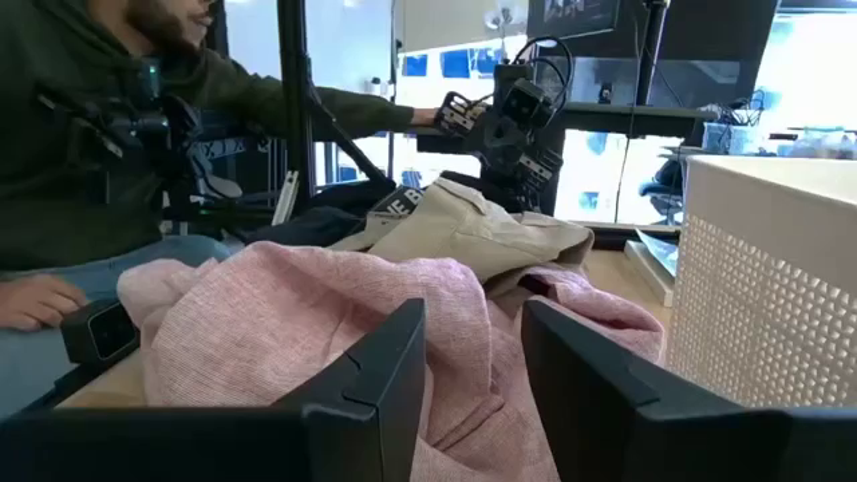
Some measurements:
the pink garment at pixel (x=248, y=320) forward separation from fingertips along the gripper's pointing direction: 0.105 m.
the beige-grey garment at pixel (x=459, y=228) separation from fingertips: 0.273 m.
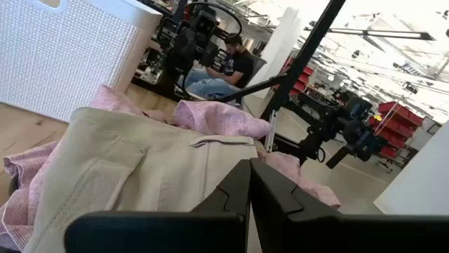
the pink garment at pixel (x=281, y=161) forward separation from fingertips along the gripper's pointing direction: 0.264 m.
